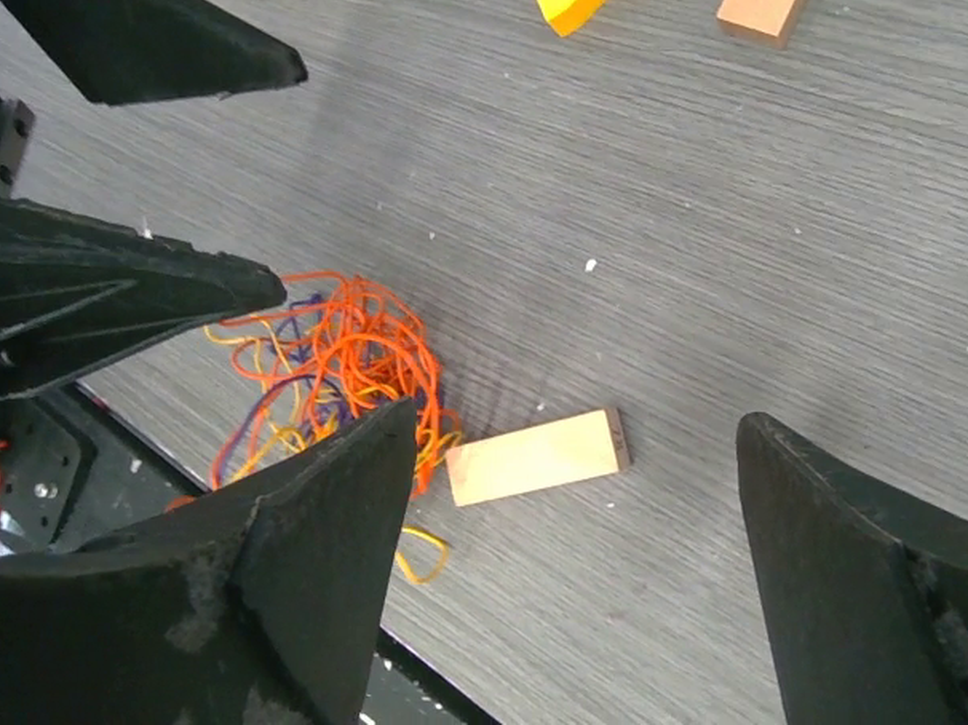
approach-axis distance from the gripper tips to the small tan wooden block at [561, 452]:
0.056 m.
